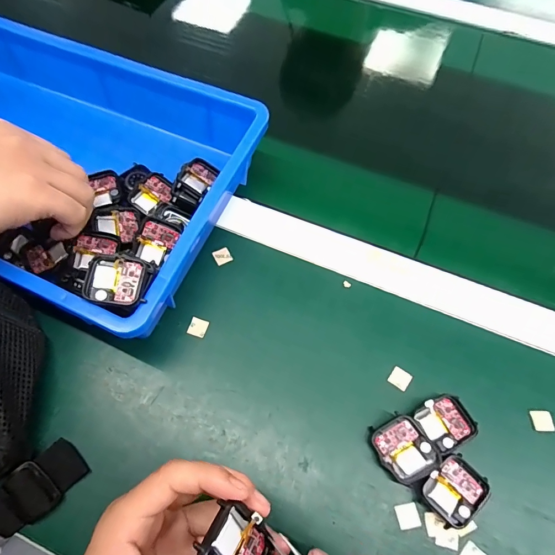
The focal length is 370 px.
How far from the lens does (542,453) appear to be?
0.295 metres

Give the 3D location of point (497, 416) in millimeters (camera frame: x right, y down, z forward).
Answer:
(174, 113, 304)

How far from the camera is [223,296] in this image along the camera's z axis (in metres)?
0.334

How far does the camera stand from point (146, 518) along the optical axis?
0.583 feet

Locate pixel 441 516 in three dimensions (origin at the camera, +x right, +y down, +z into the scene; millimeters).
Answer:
(116, 173, 259)

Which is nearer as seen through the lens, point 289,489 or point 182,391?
point 289,489

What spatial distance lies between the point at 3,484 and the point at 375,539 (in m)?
0.268

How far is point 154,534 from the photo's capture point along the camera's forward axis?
0.186m

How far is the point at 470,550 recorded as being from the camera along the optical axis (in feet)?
0.840

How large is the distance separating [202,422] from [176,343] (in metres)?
0.072

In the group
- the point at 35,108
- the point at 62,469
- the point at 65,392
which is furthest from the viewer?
the point at 35,108

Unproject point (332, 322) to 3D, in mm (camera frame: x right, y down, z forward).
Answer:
(47, 42, 331)

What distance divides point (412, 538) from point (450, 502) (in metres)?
0.038

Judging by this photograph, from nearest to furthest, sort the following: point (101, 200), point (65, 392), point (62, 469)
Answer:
1. point (62, 469)
2. point (65, 392)
3. point (101, 200)

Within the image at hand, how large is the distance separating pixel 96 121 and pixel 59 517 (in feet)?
1.317

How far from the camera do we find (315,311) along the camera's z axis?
0.334 meters

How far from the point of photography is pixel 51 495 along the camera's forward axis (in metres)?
0.233

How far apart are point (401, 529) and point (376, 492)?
0.029 metres

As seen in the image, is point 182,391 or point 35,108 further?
point 35,108

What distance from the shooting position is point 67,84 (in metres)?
0.409

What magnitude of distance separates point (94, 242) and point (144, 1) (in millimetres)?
614

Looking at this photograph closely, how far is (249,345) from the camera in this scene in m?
0.314
